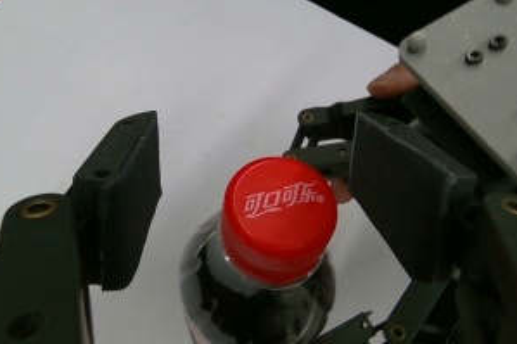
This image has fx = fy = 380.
Please state whether the red cap @ (279, 216) is down or up from the bottle in the image frame.
Answer: Up
Robot gripper fingers open to 2.2 cm: is the red cap @ (279, 216) too wide to fit between them?
Answer: Yes
